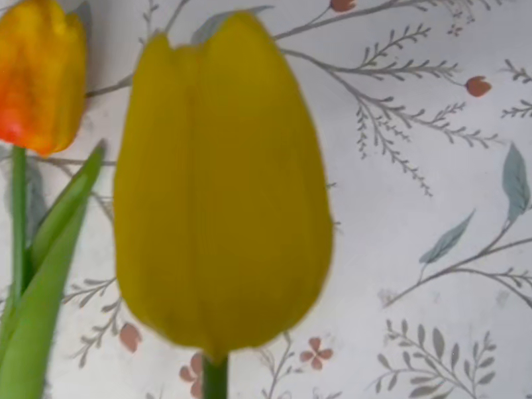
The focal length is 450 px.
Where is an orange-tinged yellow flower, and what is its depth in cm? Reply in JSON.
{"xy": [28, 71], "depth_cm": 12.9}
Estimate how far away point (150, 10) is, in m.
0.157
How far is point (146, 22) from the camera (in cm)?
15.7
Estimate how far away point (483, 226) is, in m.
0.173
